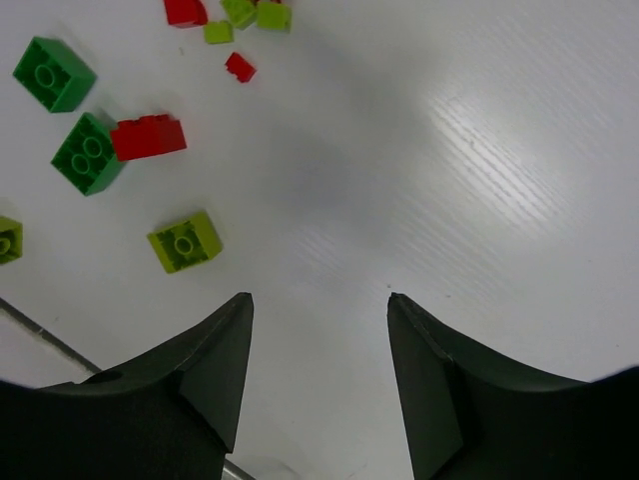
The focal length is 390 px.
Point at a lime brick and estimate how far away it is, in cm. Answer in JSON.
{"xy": [187, 244], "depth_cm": 27.6}
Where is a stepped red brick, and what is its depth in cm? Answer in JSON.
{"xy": [152, 135], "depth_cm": 23.5}
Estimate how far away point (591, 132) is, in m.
0.222
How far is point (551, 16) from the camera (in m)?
0.207
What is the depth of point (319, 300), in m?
0.290
